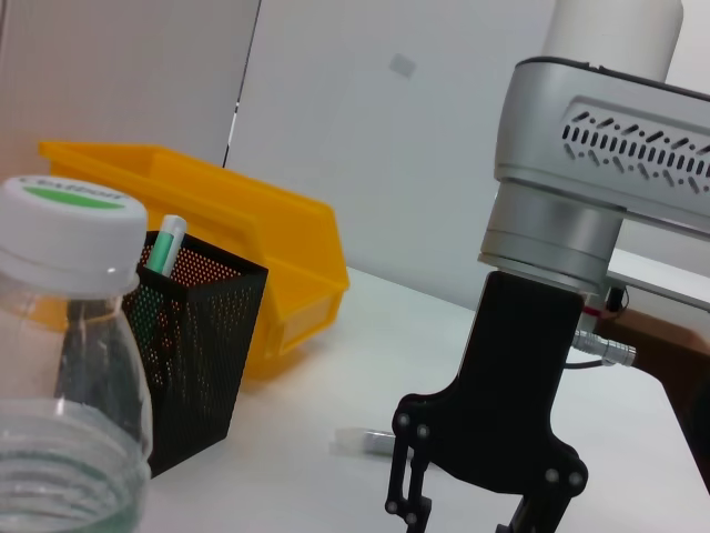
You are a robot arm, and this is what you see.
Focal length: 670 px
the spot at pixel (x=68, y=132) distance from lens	62 cm.
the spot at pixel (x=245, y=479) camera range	38 cm.
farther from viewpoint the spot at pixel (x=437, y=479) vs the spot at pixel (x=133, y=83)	The spot at pixel (x=133, y=83).
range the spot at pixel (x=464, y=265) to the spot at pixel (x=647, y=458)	36 cm.
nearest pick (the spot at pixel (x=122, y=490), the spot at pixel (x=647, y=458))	The spot at pixel (x=122, y=490).
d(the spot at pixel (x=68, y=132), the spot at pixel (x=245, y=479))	40 cm.
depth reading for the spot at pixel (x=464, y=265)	87 cm.
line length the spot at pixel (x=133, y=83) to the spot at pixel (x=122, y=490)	60 cm.
